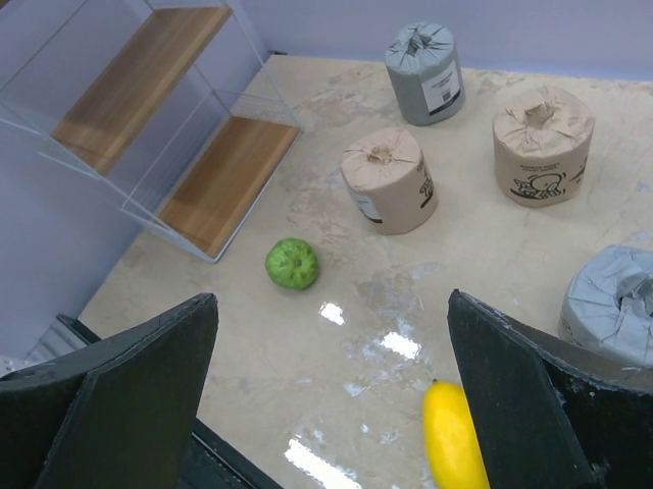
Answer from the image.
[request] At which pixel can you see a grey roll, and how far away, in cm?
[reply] (423, 71), 56 centimeters
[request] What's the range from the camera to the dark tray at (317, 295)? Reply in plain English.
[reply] I don't see the dark tray anywhere in the frame.
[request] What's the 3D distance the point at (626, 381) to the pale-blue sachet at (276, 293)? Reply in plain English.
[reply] This image doesn't seem to have a pale-blue sachet in it.
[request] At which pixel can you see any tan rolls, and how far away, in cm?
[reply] (388, 181), 49 centimeters
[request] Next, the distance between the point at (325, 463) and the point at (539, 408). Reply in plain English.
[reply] roughly 45 centimeters
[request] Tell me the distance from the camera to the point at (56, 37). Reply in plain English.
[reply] Approximately 63 centimeters.
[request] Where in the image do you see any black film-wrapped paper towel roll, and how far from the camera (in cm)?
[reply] The camera can't see the black film-wrapped paper towel roll from here.
